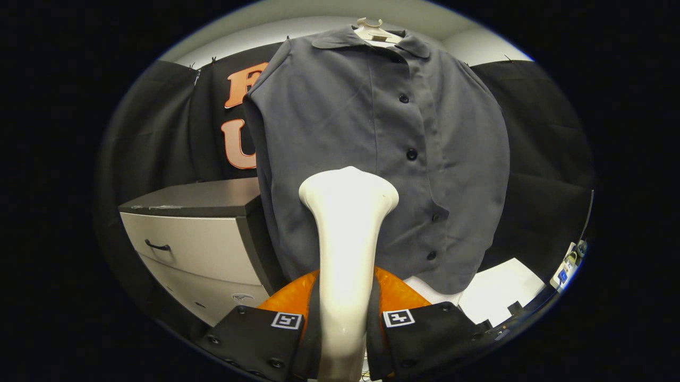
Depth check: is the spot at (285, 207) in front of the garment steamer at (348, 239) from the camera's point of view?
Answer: no
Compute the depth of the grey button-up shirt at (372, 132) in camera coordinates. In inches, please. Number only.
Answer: 8.4
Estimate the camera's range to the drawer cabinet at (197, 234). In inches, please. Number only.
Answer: 7.7
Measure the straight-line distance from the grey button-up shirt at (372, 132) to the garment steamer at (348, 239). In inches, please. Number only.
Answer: 6.5
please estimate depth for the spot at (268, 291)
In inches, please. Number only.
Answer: 9.6
